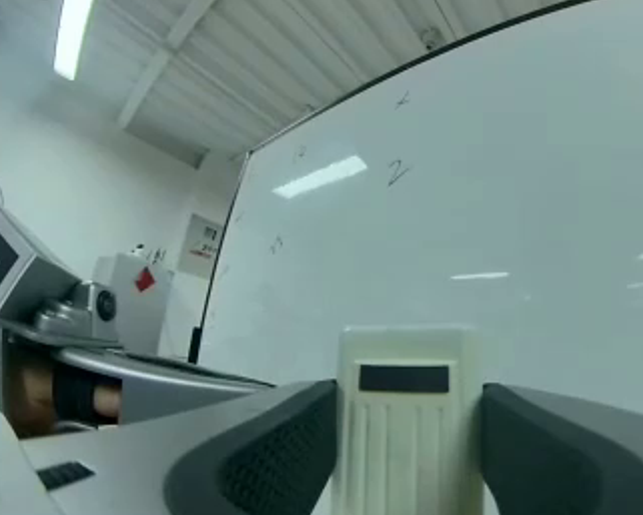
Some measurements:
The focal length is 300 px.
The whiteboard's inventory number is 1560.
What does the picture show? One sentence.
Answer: A gripper with dark pads holds a cream-coloured ridged object in front of a large whiteboard, with a white wall and some equipment on the left.
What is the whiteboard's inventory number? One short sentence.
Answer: The whiteboard's inventory number is 1560.
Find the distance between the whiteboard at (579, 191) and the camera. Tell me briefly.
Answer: It's about 239 mm away.
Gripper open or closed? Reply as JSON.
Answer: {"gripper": "closed"}
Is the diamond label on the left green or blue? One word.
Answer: Red
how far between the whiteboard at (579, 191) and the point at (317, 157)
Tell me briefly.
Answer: Around 524 mm.
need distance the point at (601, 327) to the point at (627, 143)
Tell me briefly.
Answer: My estimate is 209 mm.
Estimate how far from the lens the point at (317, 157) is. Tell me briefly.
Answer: Depth: 654 mm.
